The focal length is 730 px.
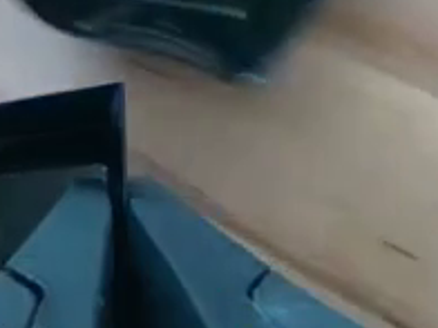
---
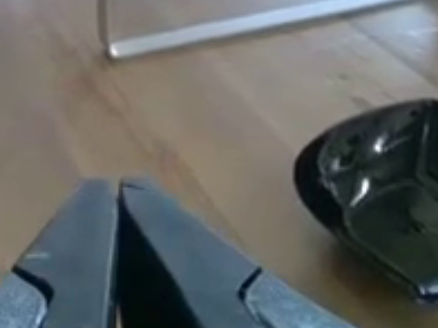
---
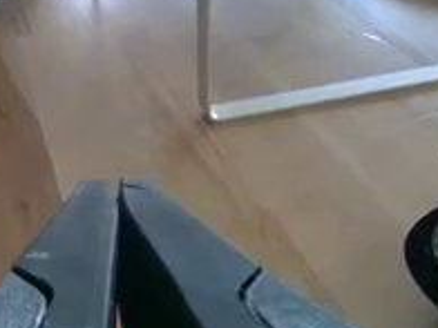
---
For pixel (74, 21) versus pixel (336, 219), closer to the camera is pixel (336, 219).
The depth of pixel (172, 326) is 8 centimetres.
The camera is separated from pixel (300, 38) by 48 centimetres.
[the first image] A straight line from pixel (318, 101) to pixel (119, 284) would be 9 centimetres long.
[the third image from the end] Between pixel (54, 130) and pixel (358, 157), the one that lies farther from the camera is pixel (358, 157).
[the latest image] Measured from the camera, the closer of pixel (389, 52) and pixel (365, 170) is pixel (365, 170).
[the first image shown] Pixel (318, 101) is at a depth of 17 centimetres.
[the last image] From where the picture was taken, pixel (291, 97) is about 41 centimetres away.
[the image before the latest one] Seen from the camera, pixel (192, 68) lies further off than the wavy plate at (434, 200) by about 8 centimetres.
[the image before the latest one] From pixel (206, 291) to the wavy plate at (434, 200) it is 24 centimetres.
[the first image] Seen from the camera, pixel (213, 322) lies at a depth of 7 centimetres.
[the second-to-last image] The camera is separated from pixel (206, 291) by 7 centimetres.
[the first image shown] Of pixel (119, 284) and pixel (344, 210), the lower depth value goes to pixel (119, 284).
